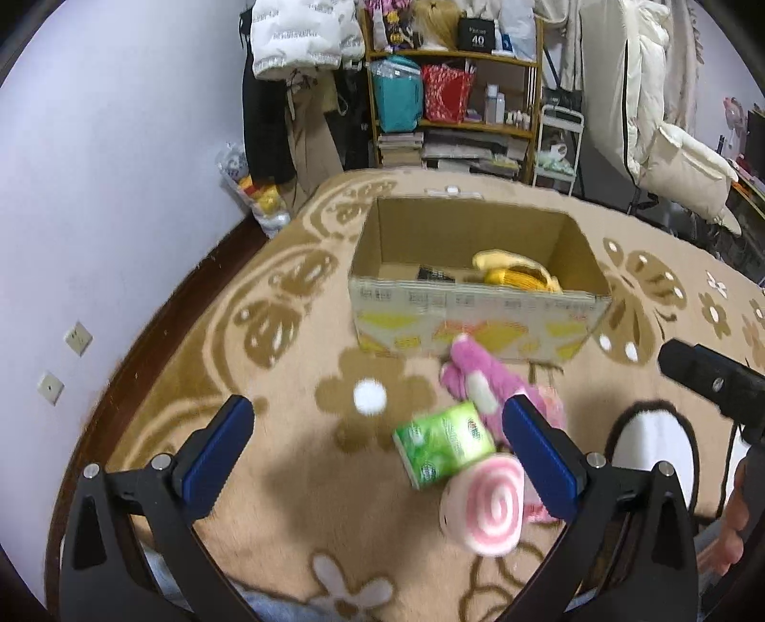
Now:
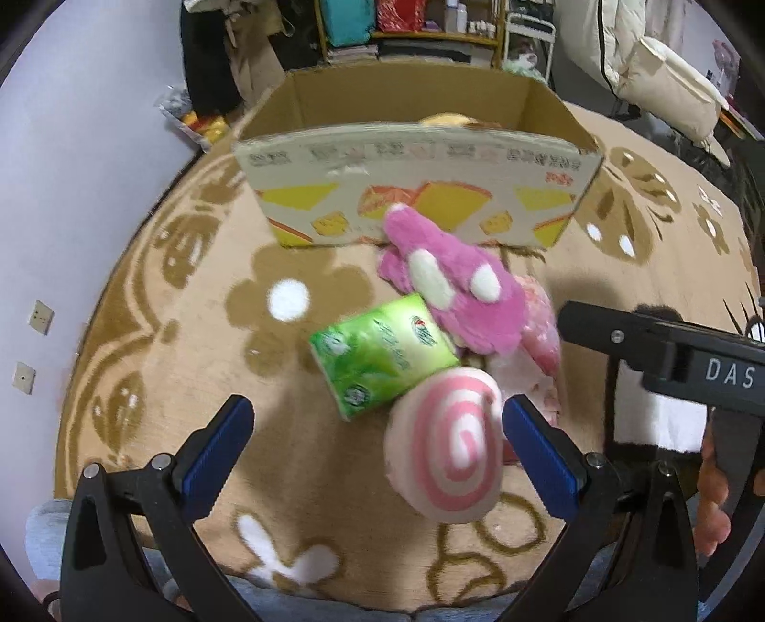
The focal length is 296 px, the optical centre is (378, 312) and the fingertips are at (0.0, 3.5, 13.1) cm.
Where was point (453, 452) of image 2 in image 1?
[492, 509]
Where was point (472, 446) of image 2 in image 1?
[504, 506]
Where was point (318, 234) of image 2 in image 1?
[396, 347]
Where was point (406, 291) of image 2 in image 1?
[461, 398]
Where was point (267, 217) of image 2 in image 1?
[356, 326]
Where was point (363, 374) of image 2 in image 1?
[433, 457]
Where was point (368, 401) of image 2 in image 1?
[435, 475]
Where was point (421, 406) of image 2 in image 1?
[474, 479]
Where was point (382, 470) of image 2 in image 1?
[437, 523]
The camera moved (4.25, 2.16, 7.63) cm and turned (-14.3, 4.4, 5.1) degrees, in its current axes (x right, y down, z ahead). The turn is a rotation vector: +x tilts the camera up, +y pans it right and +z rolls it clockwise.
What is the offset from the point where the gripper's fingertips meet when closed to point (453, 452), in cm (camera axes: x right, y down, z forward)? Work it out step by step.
Same point in image 1: (492, 509)
Lens distortion: too large to triangulate
Depth ≈ 12.3 cm
Right of the camera ≈ 3.5 cm
Down from the camera ≈ 6.5 cm
From the fingertips = (right, down, depth) - fingertips = (3.5, 6.5, 12.3) - (0.0, 3.5, 13.1) = (3.5, 3.0, -0.8) cm
Between the fingers? no
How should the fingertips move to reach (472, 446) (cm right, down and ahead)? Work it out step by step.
Same point in image 1: (504, 506)
Lens distortion: too large to triangulate
Depth ≈ 12.5 cm
Right of the camera ≈ 4.5 cm
Down from the camera ≈ 6.4 cm
From the fingertips = (right, down, depth) - fingertips = (4.5, 6.4, 12.5) - (0.0, 3.5, 13.1) = (4.5, 2.9, -0.6) cm
Between the fingers? no
